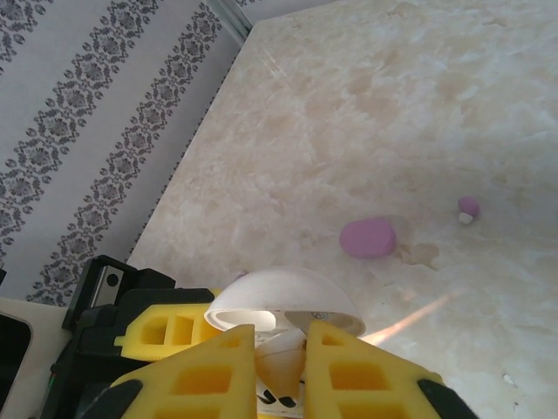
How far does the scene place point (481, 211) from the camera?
13.36 inches

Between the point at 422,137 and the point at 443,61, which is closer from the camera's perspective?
the point at 422,137

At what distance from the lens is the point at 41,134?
1.908ft

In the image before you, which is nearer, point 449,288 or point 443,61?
point 449,288

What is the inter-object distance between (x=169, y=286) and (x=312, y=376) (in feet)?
0.431

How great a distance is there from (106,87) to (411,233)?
60.1cm

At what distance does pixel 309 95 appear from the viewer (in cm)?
56.2

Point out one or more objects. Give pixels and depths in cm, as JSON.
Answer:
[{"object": "open case", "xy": [283, 292], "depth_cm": 9.4}]

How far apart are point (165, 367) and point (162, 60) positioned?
0.762 metres

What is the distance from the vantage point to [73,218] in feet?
2.109

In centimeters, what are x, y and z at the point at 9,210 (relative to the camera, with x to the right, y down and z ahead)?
(-45.2, -0.4, 56.8)

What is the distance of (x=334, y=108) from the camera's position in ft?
1.698

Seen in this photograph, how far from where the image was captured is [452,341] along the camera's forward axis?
1.007 feet

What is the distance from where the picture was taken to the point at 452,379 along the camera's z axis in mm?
295

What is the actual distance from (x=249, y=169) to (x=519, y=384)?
0.437 m

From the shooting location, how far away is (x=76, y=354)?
0.433 ft

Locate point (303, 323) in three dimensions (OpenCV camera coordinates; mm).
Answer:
(7, 31, 96)

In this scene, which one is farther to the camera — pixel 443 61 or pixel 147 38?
pixel 147 38
